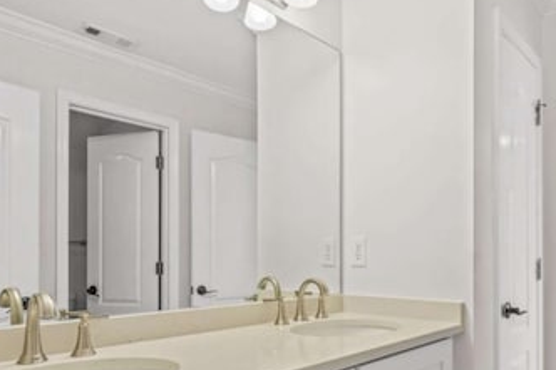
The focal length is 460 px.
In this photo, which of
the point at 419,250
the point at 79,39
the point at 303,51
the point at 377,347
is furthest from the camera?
the point at 303,51

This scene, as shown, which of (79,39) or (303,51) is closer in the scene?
(79,39)

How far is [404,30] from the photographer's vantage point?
6.00 ft

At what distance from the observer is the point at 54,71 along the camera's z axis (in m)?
1.30

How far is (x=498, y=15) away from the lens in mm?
1730

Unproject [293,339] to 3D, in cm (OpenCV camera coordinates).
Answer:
(5, 47, 136)

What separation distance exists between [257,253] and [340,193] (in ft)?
1.51

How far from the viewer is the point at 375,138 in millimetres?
1852

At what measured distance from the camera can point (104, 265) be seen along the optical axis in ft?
4.31

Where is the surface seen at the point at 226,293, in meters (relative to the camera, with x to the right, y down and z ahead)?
(-0.17, 0.38, 1.60)

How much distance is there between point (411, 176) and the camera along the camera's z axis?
5.61ft

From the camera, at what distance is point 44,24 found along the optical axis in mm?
1308

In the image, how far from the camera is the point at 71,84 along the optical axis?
132 cm

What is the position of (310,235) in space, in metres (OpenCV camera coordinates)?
(0.14, 0.21, 1.89)

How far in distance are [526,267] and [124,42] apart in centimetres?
172

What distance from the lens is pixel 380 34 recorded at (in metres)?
1.91

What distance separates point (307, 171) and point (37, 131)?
0.96 m

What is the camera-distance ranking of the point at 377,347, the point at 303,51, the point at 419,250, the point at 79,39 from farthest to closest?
the point at 303,51
the point at 419,250
the point at 79,39
the point at 377,347

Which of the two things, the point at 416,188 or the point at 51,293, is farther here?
the point at 416,188

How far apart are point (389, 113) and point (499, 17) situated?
535 millimetres

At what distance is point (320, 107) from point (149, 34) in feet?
2.38

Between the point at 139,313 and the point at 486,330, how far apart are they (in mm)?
1139

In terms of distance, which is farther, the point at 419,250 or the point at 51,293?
the point at 419,250
